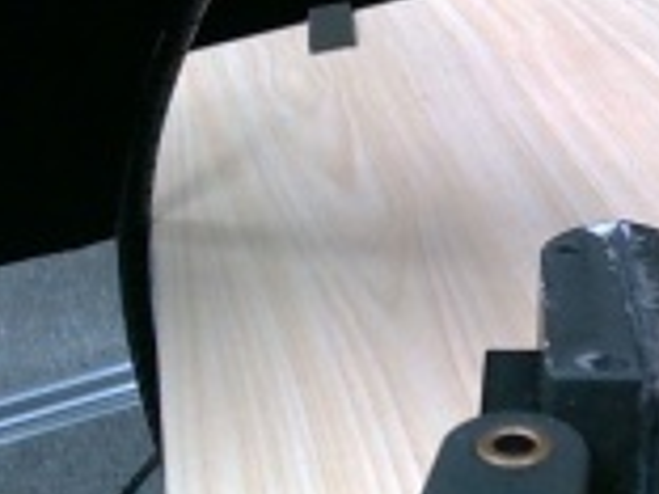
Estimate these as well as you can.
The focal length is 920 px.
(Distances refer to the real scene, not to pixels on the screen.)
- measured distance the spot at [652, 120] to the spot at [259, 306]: 15.3 centimeters
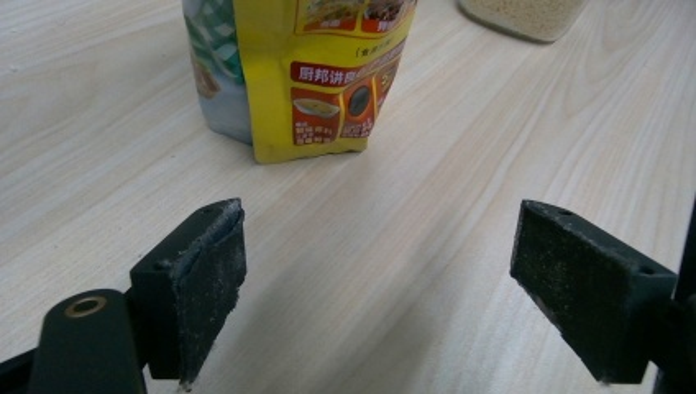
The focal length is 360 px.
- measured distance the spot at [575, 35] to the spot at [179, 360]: 28.1 centimeters
